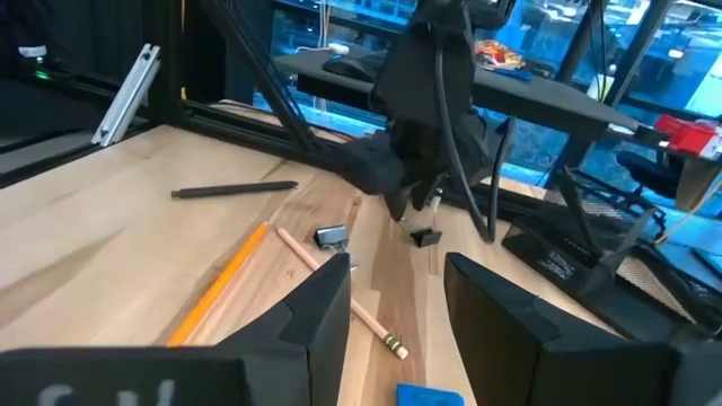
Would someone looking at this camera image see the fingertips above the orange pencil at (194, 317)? Yes.
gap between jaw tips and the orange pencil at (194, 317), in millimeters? Around 209 millimeters, I'd say.
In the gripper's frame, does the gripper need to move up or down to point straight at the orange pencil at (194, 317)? You'd move down.
